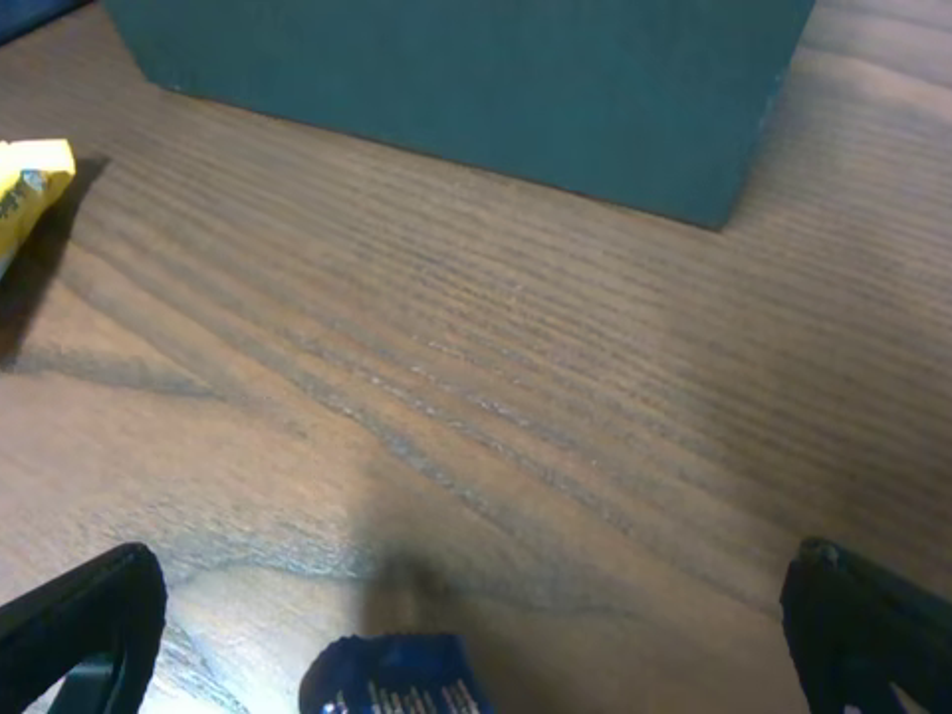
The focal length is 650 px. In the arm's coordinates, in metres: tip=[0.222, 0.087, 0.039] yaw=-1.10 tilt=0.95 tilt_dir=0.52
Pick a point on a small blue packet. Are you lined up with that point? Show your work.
Small blue packet: pixel (405, 681)
Where the gripper would land if lowered straight down: (484, 631)
Offset right in the picture ~ -0.014 m
Offset up in the picture ~ -0.011 m
Picture right, in the arm's axes = (cos(yaw), sin(yaw)) = (cos(-1.10), sin(-1.10)) = (0.454, -0.891)
Picture up, in the arm's axes = (-sin(yaw), cos(yaw)) = (0.891, 0.454)
Move = offset right * picture right + offset up * picture up = -0.014 * (0.454, -0.891) + (-0.011) * (0.891, 0.454) = (-0.016, 0.007) m
New position = tip + move = (0.222, 0.087) + (-0.016, 0.007) = (0.206, 0.094) m
Distance to move = sqrt((-0.016)**2 + 0.007**2) = 0.017 m
Lined up (within 0.02 m)? 0.017 < 0.02, so yes
